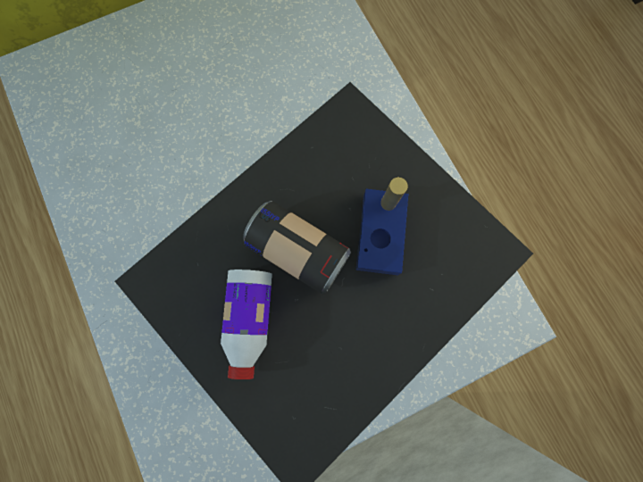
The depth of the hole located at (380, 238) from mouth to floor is 9 mm.
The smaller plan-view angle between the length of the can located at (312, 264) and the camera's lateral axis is 32 degrees.
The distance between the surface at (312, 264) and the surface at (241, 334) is 113 mm.
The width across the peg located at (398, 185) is 20 mm.
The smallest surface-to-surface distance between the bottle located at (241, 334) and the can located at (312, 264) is 12 mm.
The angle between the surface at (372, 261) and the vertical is 90 degrees.
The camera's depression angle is 78 degrees.
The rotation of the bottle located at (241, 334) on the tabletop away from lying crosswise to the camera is 87 degrees.
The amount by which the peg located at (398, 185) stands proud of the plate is 65 mm.
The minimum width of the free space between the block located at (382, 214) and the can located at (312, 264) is 11 mm.
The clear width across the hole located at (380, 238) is 26 mm.
